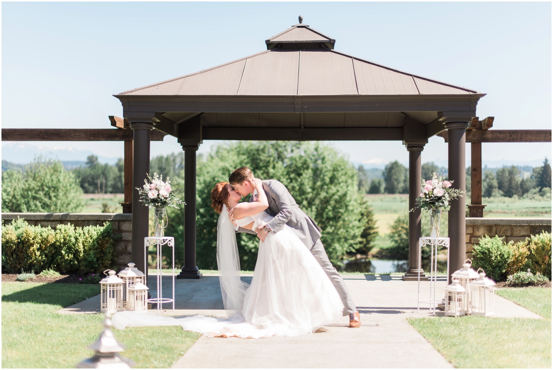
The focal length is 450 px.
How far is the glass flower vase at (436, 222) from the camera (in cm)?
605.1
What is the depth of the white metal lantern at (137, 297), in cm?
594.9
